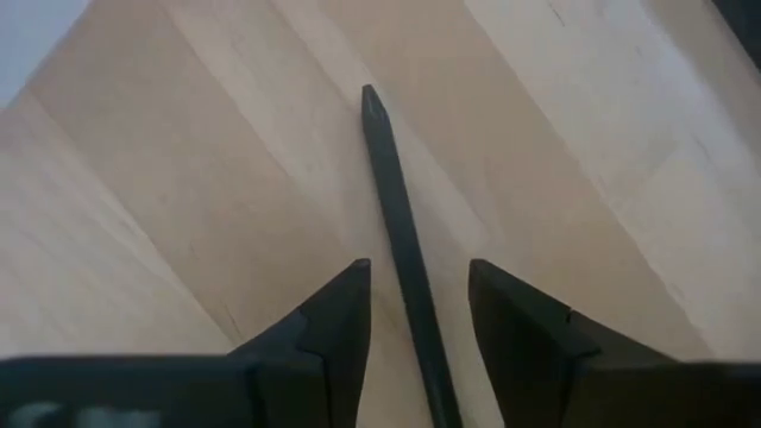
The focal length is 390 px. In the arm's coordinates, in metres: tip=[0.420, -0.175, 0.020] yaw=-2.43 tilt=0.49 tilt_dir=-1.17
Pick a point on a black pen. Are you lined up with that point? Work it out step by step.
Black pen: pixel (398, 214)
Spot straight below the gripper: (400, 272)
Offset right in the picture ~ 0.000 m
Offset up in the picture ~ 0.020 m
Picture right, in the arm's axes = (cos(yaw), sin(yaw)) = (cos(-2.43), sin(-2.43)) = (-0.757, -0.653)
Picture up, in the arm's axes = (-sin(yaw), cos(yaw)) = (0.653, -0.757)
Move = offset right * picture right + offset up * picture up = 0.000 * (-0.757, -0.653) + 0.020 * (0.653, -0.757) = (0.013, -0.015) m
Goal = tip + move = (0.420, -0.175) + (0.013, -0.015) = (0.433, -0.190) m
Length of the move = sqrt(0.013**2 + (-0.015)**2) = 0.01985 m
Lined up (within 0.02 m)? 0.01985 < 0.02, so yes
